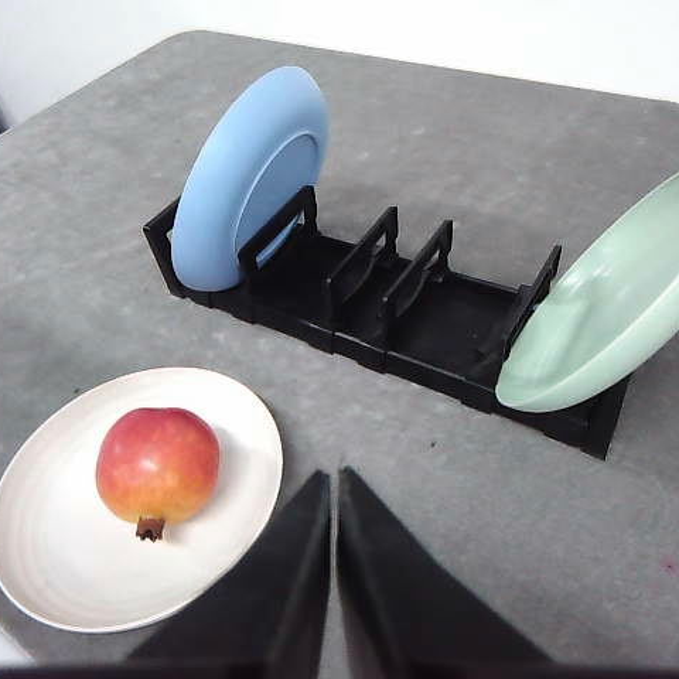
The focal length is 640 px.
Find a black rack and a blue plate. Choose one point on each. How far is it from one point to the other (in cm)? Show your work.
Black rack: pixel (434, 326), depth: about 52.6 cm
Blue plate: pixel (265, 149), depth: about 46.1 cm
Offset in the image plane: about 18.3 cm
Depth offset = 52.6 - 46.1 = 6.5 cm
Distance = sqrt(offset in the image plane^2 + depth offset^2) = sqrt(18.3^2 + 6.5^2) = 19.4 cm
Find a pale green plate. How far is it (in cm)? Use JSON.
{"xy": [657, 262], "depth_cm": 43.1}
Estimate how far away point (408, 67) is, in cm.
86.3
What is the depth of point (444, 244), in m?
0.522
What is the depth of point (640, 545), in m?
0.389
